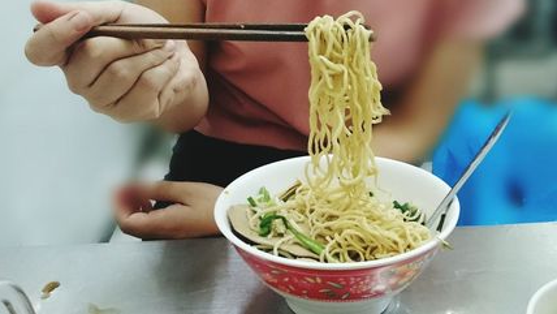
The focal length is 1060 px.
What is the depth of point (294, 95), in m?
0.94
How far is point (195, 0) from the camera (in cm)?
96.5
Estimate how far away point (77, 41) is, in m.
0.72
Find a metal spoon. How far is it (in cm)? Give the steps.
Position in the image: (467, 173)
Edges: (428, 227), (510, 112)
Size in pixels = sqrt((510 - 428)^2 + (227 - 112)^2) = 141 px
Physical size ≈ 9.6 cm
Distance = focal length * physical size / size in pixels = 1060 * 9.6 / 141 = 72.2 cm
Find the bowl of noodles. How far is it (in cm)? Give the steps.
Position in the image: (337, 194)
Edges: (329, 312), (350, 12)
Size in pixels = sqrt((350 - 329)^2 + (312 - 12)^2) = 301 px
Physical size ≈ 20.8 cm
Distance = focal length * physical size / size in pixels = 1060 * 20.8 / 301 = 73.2 cm
